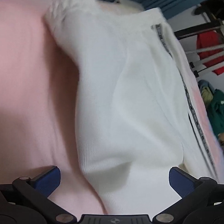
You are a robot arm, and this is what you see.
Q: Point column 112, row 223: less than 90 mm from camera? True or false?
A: True
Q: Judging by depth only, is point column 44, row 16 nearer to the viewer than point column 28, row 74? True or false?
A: False
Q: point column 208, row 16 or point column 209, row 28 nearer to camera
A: Point column 209, row 28
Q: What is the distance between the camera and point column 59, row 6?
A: 181 mm
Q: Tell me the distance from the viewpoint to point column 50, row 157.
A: 154 mm
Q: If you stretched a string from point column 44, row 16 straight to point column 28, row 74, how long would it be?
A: 97 mm
